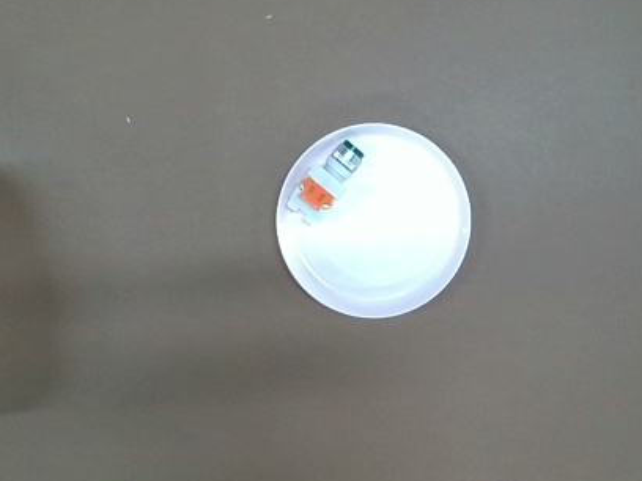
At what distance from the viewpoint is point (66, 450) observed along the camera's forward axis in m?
0.643

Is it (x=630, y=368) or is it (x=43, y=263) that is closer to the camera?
(x=630, y=368)

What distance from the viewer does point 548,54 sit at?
56.8 centimetres

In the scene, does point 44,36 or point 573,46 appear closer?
point 573,46

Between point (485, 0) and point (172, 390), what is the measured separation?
1.604ft

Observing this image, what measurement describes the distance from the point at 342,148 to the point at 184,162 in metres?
0.158

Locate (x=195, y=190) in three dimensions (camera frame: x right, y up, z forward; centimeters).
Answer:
(-12.2, 4.8, 60.8)

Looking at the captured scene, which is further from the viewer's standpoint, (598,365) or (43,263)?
(43,263)

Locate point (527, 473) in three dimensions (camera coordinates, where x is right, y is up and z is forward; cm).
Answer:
(21.3, -24.1, 60.1)

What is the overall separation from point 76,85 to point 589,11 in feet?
1.610

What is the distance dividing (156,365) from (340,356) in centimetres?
18.9

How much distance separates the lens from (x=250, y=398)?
2.036 feet

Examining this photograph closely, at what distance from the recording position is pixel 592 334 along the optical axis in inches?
22.98

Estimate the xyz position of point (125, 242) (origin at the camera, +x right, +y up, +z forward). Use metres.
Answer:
(-0.195, -0.003, 0.619)

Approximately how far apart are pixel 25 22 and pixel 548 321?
1.914 ft

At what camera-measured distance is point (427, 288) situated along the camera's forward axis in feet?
1.922

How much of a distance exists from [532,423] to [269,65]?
0.439 meters

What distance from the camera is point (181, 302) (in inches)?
24.38

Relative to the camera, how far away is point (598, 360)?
585mm

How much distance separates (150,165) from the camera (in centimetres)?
61.1

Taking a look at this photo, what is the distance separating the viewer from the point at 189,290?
2.025 ft
